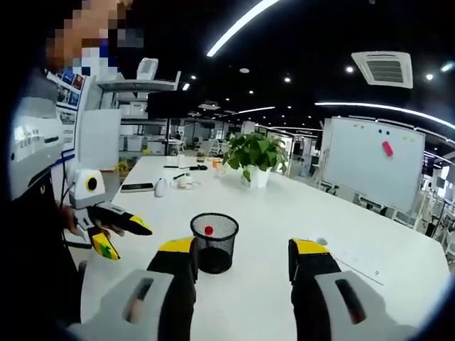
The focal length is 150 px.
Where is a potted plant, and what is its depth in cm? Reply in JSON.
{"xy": [253, 152], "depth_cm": 72.6}
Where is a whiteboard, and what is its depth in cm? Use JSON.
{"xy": [359, 166], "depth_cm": 90.9}
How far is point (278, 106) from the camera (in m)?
4.55
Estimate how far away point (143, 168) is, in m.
0.91
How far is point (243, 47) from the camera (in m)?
1.96
